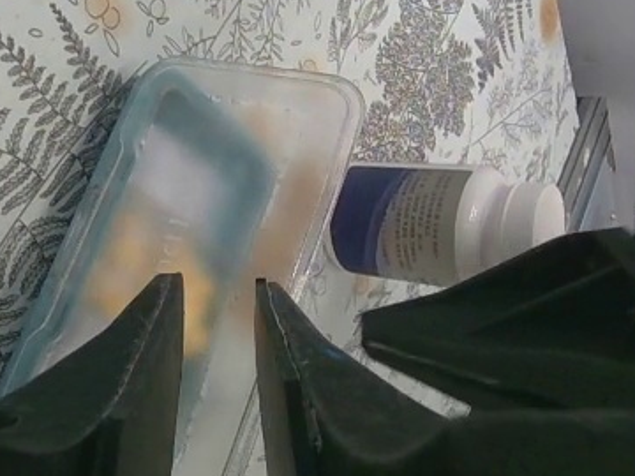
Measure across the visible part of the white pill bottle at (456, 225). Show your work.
True span ≈ 8.9 cm
Edge pixels: (332, 223), (563, 227)
Apparent span = √((563 − 332)² + (227 − 223)²) = 231 px
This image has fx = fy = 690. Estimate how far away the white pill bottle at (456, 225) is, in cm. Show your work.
Distance from the camera = focal length × true span / apparent span = 690 × 8.9 / 231 = 26.6 cm
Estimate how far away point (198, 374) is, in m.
0.247
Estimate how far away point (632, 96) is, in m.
0.603
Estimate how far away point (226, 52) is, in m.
0.246
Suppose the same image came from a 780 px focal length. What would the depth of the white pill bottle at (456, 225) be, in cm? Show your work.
Distance from the camera = focal length × true span / apparent span = 780 × 8.9 / 231 = 30.1 cm
